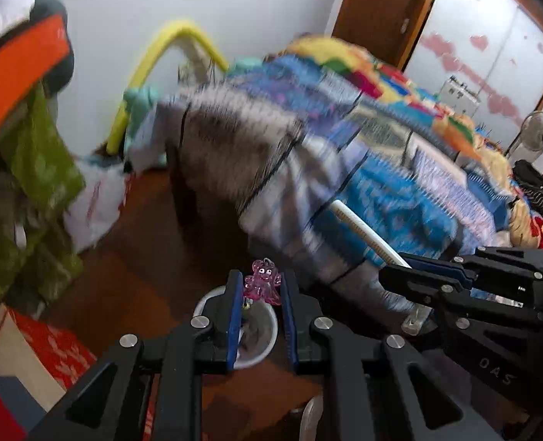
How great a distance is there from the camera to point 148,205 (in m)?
0.794

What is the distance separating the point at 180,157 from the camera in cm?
48.0

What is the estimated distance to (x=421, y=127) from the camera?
0.618m

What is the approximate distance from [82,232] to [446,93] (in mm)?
2461

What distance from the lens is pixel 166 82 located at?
94.3 cm

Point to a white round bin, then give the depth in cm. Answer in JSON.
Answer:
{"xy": [268, 340], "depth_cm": 47.7}

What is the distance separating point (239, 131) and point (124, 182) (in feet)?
1.988

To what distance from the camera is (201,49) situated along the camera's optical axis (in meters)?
0.971

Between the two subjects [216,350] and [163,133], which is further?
[163,133]

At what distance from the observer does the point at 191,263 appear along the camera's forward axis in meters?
0.716

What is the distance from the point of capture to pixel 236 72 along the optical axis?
2.383 ft

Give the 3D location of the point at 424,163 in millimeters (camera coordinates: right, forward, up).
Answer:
(376, 482, 138)

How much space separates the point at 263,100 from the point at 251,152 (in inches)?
4.72

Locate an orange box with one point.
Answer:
(12, 74)

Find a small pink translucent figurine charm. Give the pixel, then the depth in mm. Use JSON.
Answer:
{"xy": [263, 281], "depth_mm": 117}

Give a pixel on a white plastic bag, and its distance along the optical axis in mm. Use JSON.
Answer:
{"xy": [97, 201], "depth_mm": 614}

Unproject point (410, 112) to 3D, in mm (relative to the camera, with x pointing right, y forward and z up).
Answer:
(471, 638, 361)

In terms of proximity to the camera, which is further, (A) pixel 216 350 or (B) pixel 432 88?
(B) pixel 432 88

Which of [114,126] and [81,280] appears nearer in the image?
[81,280]

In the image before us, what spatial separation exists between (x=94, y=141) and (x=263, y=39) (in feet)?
4.524

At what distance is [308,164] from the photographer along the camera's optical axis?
37.8 centimetres
